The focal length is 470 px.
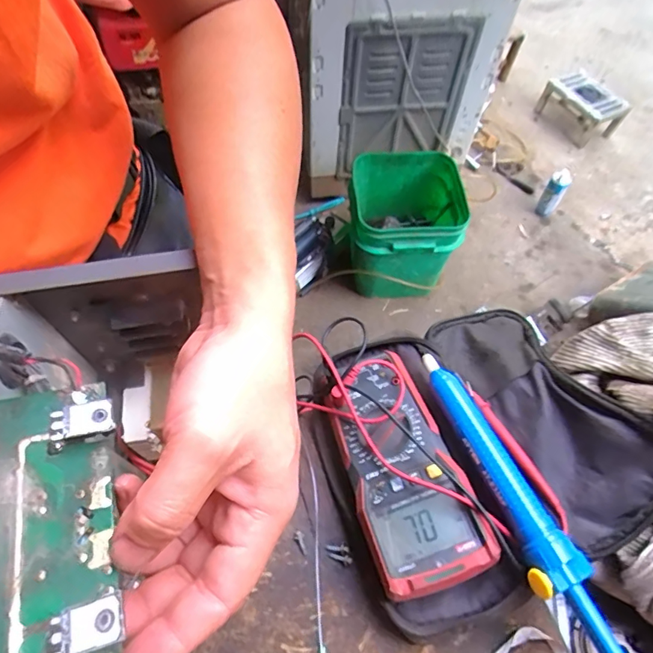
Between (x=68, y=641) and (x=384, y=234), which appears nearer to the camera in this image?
(x=68, y=641)

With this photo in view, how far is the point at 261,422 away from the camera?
0.191 metres

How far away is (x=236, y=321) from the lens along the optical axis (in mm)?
214

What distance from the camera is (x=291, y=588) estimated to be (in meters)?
0.368

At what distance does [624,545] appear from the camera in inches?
12.82

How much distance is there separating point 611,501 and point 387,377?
188 mm

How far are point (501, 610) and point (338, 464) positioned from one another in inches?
6.06

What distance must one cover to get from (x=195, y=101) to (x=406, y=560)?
33.1 cm

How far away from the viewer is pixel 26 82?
0.236m

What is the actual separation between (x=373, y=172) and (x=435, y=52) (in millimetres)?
354

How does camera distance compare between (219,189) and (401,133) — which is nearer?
(219,189)

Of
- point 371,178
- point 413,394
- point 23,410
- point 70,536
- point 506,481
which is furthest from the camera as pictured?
point 371,178

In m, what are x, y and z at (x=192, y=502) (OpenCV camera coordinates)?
(-0.051, 0.066, 0.177)

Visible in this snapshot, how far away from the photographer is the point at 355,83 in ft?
4.563

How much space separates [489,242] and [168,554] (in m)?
1.596

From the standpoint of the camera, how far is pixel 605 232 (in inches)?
68.47

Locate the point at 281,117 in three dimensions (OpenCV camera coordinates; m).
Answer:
(-0.026, -0.123, 0.276)

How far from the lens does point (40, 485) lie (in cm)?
20.2

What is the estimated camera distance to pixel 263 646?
0.347 meters

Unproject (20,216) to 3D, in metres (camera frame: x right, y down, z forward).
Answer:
(-0.205, -0.074, 0.315)

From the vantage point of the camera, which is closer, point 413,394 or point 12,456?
point 12,456

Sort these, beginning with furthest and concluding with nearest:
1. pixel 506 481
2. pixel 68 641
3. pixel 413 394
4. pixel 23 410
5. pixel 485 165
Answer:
pixel 485 165
pixel 413 394
pixel 506 481
pixel 23 410
pixel 68 641

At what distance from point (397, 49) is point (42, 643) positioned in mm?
1446
